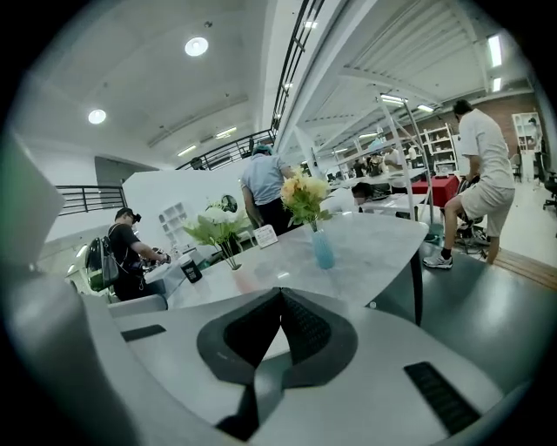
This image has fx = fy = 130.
Query: What's the z-distance of the spot at pixel column 242, row 258 from the camera, in feet? Just the number.
Result: 2.4
Query: Depth of the spot at pixel column 298, row 177 from the viewer, in feet? Just the number.
Result: 1.2
Query: Say the depth of the spot at pixel column 227, row 186. Answer in feet. Just the number.
Result: 11.7
Query: Say how much deeper the spot at pixel column 206, row 138 sits than the spot at pixel column 255, row 233. Answer in feet. Just the number.
Result: 11.8
Query: Estimate the distance from the camera to the spot at pixel column 288, row 125. Answer in feet. Just the number.
Result: 9.5
Query: How distant is the spot at pixel column 298, row 177 from the spot at pixel column 227, row 186, in feet? Just the number.
Result: 12.2
Query: please estimate depth for the spot at pixel column 386, row 181
Answer in feet. Just the number.
Result: 4.3
